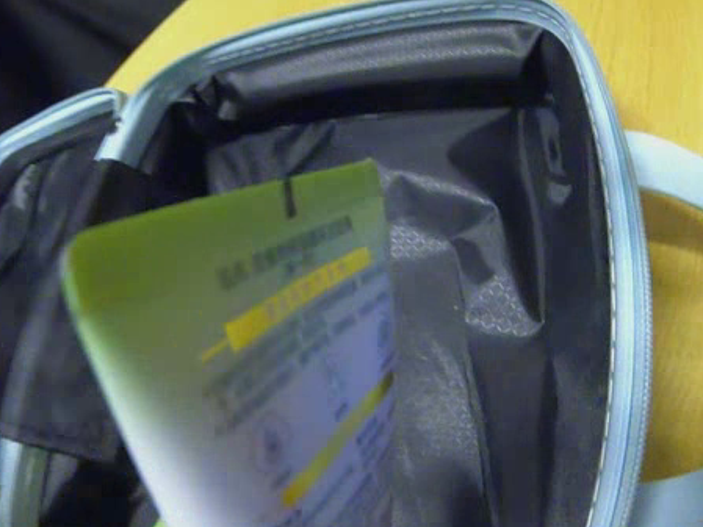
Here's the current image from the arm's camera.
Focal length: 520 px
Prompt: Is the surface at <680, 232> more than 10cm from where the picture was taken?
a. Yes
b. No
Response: a

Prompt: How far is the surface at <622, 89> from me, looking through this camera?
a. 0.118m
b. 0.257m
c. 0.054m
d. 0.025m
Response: b

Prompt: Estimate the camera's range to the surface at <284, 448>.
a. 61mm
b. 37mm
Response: a

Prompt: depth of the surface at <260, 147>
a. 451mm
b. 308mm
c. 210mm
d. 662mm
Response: b

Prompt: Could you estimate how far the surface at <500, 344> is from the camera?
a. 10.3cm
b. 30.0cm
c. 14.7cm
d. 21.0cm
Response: d

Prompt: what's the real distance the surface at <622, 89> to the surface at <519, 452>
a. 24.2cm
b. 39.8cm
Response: a

